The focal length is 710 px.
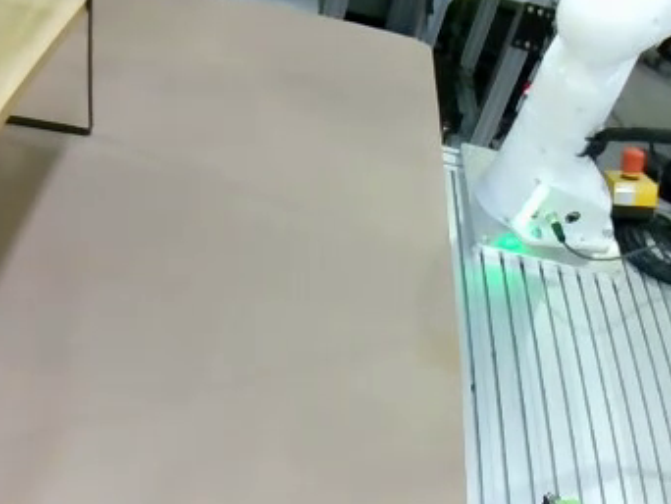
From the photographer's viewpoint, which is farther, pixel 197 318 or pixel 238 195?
pixel 238 195

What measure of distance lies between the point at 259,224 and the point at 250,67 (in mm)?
297

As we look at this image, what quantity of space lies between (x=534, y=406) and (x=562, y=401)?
4.2 centimetres

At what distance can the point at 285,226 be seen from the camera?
691mm

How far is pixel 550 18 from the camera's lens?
6.463ft

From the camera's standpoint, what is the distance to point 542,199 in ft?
3.136

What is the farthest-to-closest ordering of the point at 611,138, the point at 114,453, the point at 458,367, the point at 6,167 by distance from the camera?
the point at 611,138
the point at 6,167
the point at 458,367
the point at 114,453

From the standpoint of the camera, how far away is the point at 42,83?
77.8 cm

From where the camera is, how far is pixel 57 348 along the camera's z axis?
53.0 cm

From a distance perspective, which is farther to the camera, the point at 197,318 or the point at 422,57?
the point at 422,57

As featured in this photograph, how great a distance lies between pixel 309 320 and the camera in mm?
613

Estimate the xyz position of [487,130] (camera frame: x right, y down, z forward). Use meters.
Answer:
(0.493, -0.398, 2.262)

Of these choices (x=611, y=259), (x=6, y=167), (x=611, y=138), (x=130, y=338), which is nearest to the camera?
(x=130, y=338)

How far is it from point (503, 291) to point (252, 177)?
378 mm

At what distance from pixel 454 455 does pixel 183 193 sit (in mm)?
361

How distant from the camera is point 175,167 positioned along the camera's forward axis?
2.349ft

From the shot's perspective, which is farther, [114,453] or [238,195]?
[238,195]

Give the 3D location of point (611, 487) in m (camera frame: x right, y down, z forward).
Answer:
(0.314, 0.258, 0.731)

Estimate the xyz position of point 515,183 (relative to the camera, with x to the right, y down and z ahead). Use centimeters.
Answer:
(25.0, -9.8, 97.3)

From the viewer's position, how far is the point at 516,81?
7.516 feet

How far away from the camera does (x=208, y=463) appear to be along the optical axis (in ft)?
1.617

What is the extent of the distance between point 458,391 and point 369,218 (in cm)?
21.5

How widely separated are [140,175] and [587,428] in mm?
575
